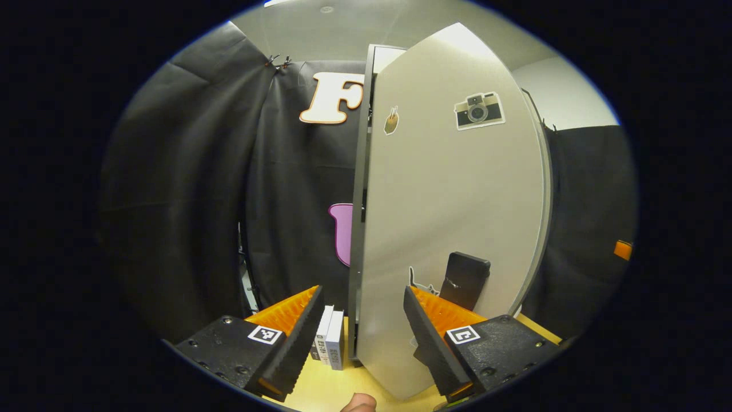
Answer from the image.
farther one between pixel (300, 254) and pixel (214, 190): Pixel (300, 254)
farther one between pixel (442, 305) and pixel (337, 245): Pixel (337, 245)
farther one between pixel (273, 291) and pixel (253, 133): Pixel (273, 291)
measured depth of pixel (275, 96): 0.558 meters
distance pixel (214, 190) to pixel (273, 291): 0.498 meters
